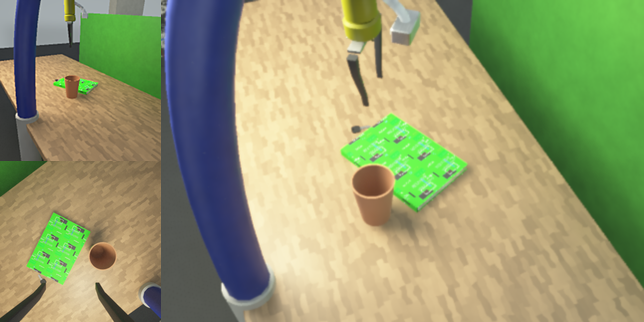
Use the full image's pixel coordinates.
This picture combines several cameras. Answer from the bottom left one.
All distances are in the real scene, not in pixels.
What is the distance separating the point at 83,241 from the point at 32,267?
210 millimetres

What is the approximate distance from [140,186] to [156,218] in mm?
133

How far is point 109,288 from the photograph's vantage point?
15.10 inches

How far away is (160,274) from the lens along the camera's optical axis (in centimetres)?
38.2

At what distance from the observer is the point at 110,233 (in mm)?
378

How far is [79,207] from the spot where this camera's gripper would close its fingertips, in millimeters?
308

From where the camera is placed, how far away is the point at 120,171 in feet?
1.22

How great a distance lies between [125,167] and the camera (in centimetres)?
37.2

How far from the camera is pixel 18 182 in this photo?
0.64 metres

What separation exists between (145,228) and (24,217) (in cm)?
46.4

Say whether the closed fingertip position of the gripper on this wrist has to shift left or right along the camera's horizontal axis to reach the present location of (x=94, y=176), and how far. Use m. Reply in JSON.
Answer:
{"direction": "right", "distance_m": 0.065}

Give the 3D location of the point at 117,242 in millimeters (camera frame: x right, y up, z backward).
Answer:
(140, -3, -379)

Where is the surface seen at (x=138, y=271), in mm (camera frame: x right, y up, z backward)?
(223, -117, -382)

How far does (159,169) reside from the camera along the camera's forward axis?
37.3 cm

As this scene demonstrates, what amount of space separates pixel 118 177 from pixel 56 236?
1.052 feet

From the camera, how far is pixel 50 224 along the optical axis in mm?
361

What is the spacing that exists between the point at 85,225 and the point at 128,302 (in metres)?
0.34

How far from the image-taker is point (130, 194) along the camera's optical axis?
0.38m

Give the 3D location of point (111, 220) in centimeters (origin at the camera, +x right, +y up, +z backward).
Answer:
(11.9, 7.8, -37.7)

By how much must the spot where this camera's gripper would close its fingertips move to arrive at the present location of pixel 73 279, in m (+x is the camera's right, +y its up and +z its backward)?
(-0.015, -0.088, -0.250)

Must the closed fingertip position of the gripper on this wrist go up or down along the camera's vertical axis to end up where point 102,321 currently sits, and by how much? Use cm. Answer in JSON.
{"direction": "down", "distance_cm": 25.0}

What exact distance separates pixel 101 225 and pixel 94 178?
0.18 meters
